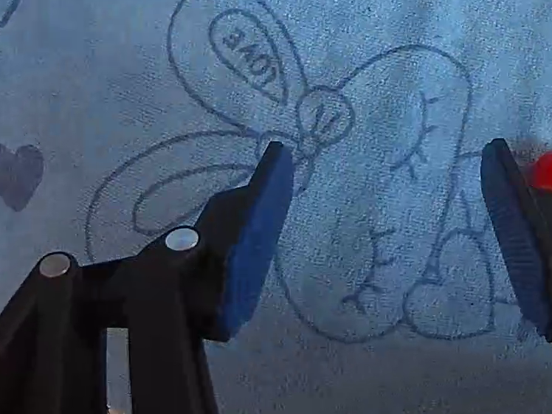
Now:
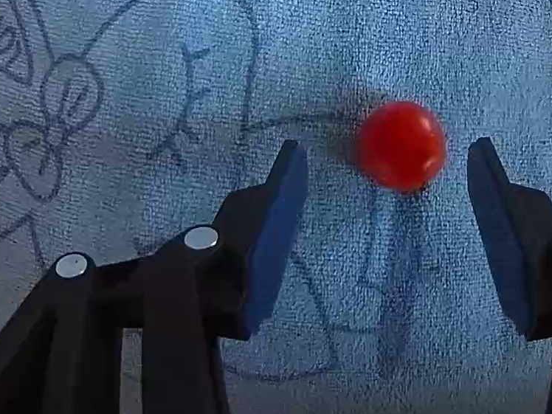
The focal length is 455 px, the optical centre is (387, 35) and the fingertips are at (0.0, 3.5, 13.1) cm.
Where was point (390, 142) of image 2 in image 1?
out of view
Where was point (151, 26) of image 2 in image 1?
[397, 75]
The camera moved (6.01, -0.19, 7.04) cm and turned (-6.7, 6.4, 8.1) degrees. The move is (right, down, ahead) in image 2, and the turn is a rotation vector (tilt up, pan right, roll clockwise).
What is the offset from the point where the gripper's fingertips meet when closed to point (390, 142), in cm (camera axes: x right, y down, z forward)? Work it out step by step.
In image 1: out of view, so can't triangulate
Depth by eye ≈ 13.0 cm
Right of the camera = (x − centre x) × depth / focal length = (390 − 387) × 13.0 / 455 = 0.1 cm
Down from the camera = (y − centre y) × depth / focal length = (142 − 35) × 13.0 / 455 = 3.1 cm
Offset = (right, down, depth) − fingertips = (0.1, 3.1, 13.0) − (0.0, 3.5, 13.1) = (0.1, -0.4, -0.1) cm
Between the fingers? yes
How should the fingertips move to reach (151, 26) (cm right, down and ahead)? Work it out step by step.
In image 1: (397, 75)
Lens distortion: too large to triangulate
Depth by eye ≈ 13.6 cm
Right of the camera ≈ -7.8 cm
Down from the camera ≈ -0.3 cm
Offset = (right, down, depth) − fingertips = (-7.8, -0.3, 13.6) − (0.0, 3.5, 13.1) = (-7.8, -3.8, 0.5) cm
Between the fingers? no
